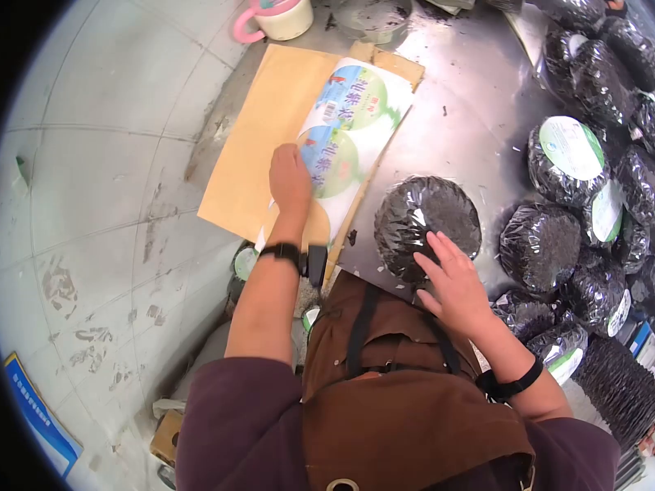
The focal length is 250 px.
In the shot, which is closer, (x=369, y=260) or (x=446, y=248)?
(x=446, y=248)

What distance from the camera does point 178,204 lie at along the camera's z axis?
0.611 meters

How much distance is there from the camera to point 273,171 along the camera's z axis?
1.375 feet

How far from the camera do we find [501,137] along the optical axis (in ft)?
1.327

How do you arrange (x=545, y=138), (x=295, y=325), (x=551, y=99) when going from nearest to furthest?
(x=545, y=138)
(x=551, y=99)
(x=295, y=325)

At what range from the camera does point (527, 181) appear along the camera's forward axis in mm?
420

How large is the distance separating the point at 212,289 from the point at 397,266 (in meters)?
0.946

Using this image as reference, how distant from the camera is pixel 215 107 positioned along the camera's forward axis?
1.644 feet

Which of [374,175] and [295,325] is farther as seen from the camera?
[295,325]

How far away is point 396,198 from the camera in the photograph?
0.394 meters

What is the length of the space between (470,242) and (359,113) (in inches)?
12.38

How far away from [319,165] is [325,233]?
129mm

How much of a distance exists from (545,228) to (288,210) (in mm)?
483

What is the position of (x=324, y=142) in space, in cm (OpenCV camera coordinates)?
(-1.0, -19.3, 44.8)

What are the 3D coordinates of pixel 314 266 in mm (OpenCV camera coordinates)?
(-20, 33, 390)

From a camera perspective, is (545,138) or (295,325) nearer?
(545,138)

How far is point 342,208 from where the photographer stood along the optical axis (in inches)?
18.58

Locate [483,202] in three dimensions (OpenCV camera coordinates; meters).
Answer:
(0.327, -0.093, 0.455)

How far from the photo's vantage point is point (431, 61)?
1.315ft

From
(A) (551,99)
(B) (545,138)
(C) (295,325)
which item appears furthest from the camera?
(C) (295,325)

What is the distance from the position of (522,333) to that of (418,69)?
1.998 feet

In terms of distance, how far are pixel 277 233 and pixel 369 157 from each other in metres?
0.215

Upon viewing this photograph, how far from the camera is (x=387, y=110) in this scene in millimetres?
414
